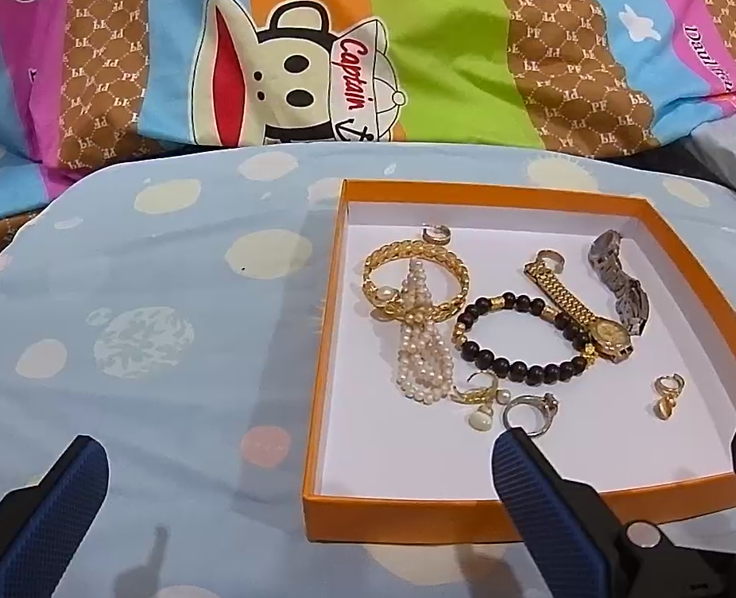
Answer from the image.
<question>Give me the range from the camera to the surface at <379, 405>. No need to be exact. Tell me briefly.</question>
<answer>Its depth is about 198 millimeters.</answer>
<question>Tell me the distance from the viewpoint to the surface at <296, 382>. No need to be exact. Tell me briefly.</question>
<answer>It's 206 millimeters away.</answer>
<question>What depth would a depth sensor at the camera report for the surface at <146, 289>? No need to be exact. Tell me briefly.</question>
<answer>251 millimeters, roughly.</answer>
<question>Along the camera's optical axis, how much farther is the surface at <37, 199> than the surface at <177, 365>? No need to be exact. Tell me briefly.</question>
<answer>by 236 millimeters</answer>
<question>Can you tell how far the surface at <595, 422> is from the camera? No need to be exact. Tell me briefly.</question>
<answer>Approximately 190 millimeters.</answer>
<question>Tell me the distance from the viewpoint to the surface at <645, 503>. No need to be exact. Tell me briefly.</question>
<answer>The surface at <645, 503> sits about 136 millimeters away.</answer>
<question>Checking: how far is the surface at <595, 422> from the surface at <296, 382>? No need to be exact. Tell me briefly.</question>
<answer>The distance is about 132 millimeters.</answer>
